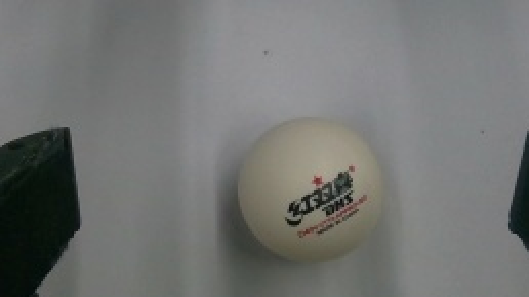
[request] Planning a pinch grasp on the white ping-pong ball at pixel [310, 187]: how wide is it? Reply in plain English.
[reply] That'd be about 0.037 m.
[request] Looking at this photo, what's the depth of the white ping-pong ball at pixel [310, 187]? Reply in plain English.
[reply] Somewhere near 0.106 m.
